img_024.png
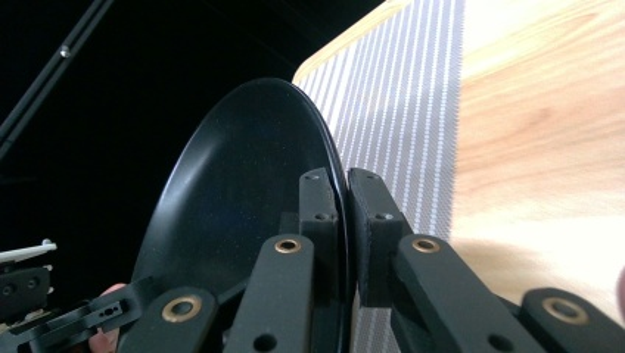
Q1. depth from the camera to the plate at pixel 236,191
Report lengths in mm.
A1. Close to 195 millimeters.

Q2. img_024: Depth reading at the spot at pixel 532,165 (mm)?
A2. Estimated at 181 millimeters.

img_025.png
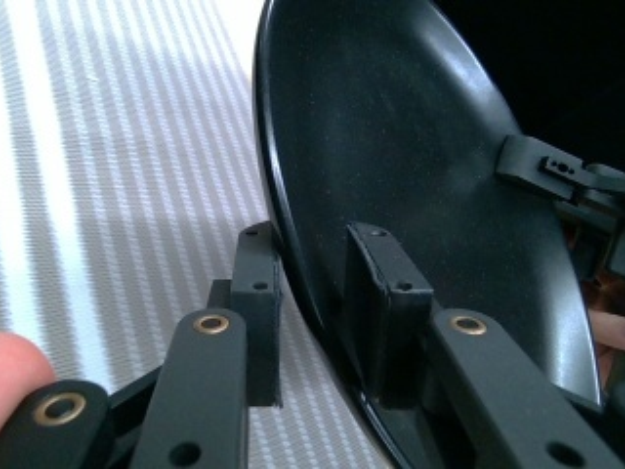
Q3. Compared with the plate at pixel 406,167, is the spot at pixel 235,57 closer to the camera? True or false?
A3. False

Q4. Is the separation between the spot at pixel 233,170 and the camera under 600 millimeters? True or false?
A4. True

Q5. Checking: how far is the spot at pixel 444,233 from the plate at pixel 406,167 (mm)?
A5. My estimate is 34 millimeters.

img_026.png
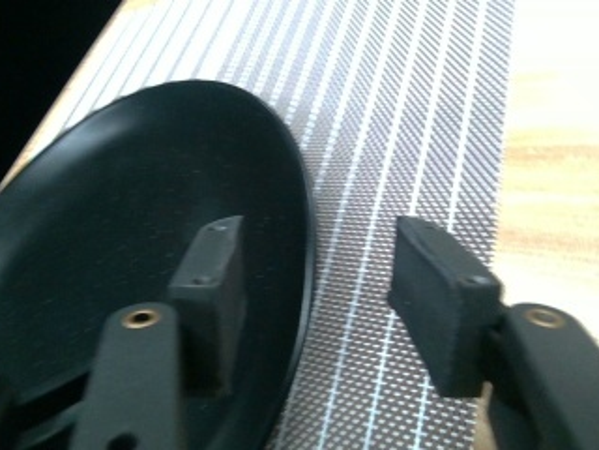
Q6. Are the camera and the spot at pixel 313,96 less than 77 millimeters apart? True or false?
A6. False

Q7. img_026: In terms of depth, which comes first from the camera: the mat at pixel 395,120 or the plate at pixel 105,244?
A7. It looks like the mat is nearer.

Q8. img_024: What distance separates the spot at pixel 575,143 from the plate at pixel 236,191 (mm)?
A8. Looks like 189 millimeters.

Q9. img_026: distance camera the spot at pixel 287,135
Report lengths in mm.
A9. I'd say 130 millimeters.

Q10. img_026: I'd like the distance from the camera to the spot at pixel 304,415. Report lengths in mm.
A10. Maybe 121 millimeters.

